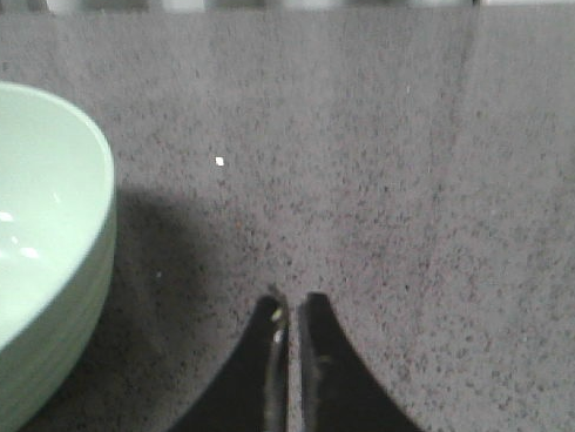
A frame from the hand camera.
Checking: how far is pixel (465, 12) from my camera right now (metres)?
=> Depth: 0.54 meters.
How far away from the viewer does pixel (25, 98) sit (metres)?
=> Estimated at 0.27 meters.
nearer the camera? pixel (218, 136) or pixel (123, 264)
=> Looks like pixel (123, 264).
